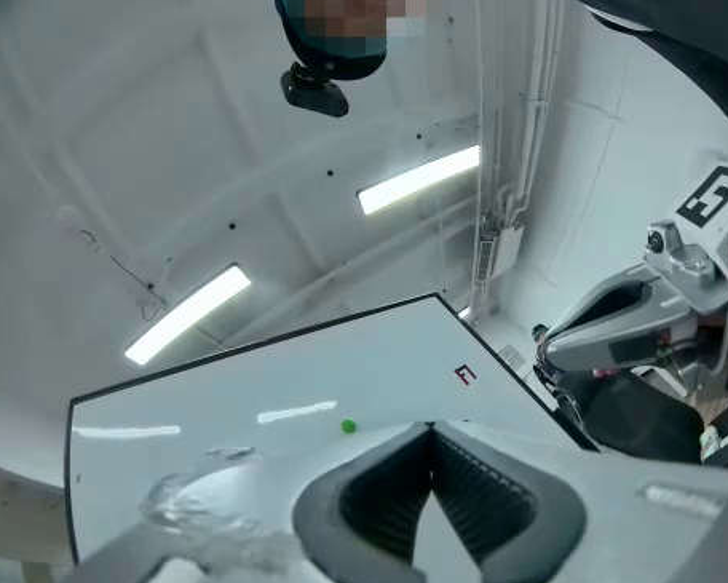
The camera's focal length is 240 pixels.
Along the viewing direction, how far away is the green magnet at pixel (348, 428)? 479 millimeters
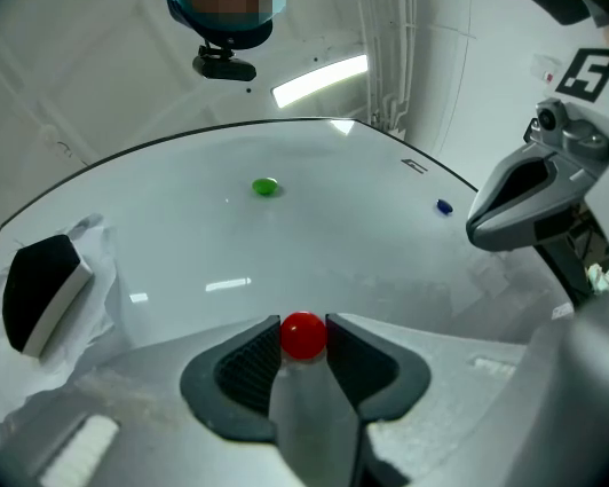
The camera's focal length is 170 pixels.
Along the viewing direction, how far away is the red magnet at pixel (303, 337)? 104 millimeters
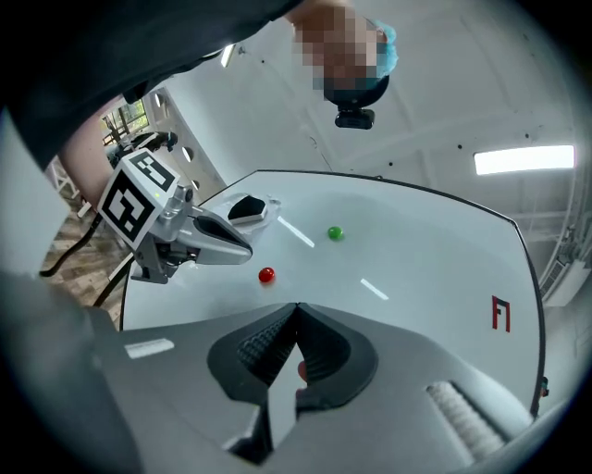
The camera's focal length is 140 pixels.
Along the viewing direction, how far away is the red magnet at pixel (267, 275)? 232 millimeters
